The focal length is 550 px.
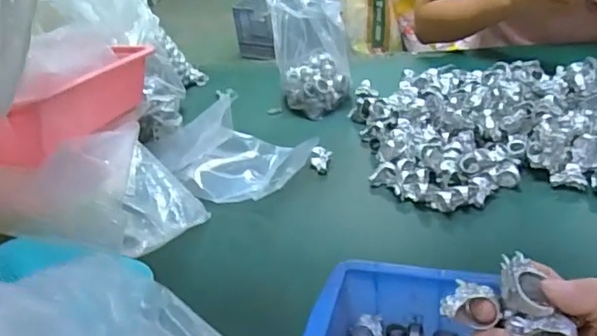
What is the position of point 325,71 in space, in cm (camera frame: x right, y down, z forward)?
(4.5, -15.7, 90.3)

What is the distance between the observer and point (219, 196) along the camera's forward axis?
709mm

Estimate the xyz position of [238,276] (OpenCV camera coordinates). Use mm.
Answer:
(-67, 121, 614)

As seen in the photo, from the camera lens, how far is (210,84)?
3.421 feet

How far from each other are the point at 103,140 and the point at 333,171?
0.295m

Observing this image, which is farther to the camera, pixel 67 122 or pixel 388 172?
pixel 388 172

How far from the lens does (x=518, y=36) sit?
1048mm

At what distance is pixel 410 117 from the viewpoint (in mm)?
797

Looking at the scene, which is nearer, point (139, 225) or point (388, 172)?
point (139, 225)

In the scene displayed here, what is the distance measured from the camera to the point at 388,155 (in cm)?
72.1

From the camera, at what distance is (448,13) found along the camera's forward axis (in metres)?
0.964

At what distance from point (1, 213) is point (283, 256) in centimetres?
30.0

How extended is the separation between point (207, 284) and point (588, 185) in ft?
1.507

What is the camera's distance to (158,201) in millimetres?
653

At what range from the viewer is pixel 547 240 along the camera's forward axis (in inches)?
23.92

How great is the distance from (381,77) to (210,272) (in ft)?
1.634

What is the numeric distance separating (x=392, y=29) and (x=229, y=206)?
1666 mm

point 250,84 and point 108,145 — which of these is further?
point 250,84

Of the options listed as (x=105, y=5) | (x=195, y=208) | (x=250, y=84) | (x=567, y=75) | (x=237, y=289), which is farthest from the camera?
(x=250, y=84)

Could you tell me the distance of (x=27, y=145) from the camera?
59.3cm

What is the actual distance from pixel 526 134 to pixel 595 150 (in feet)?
0.279

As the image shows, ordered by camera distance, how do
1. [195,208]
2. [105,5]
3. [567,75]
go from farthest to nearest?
[105,5] > [567,75] > [195,208]

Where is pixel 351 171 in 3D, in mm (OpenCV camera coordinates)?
(72, 5, 746)
